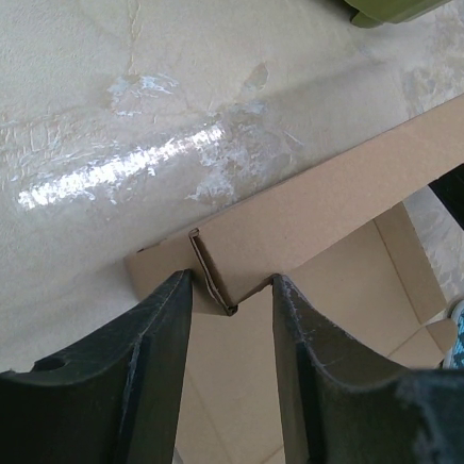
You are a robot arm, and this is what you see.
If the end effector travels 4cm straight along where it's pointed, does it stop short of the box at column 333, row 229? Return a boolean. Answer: False
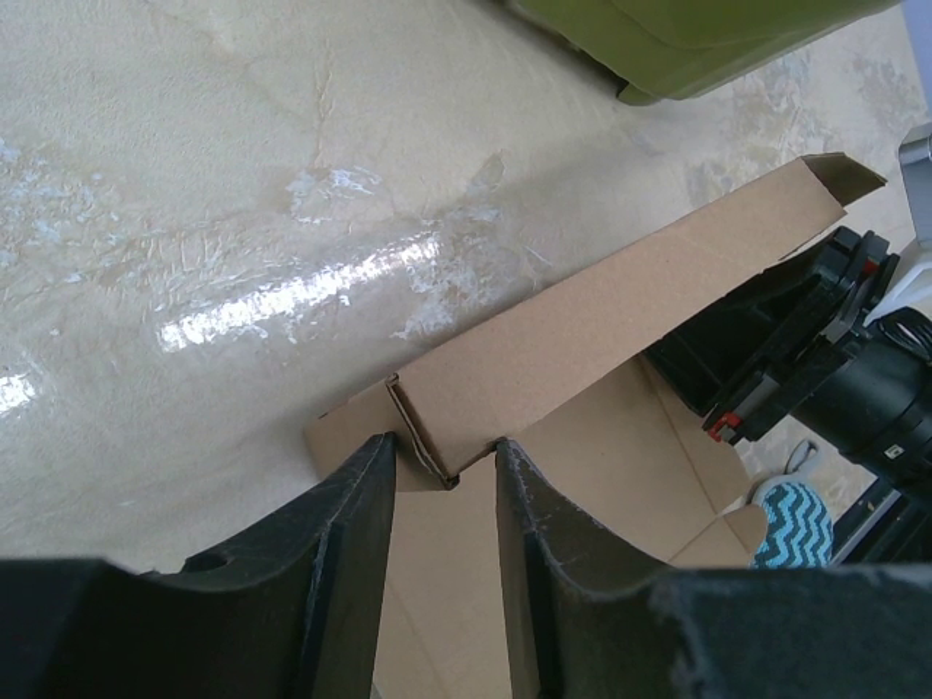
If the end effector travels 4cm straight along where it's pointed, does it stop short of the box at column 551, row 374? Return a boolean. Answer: False
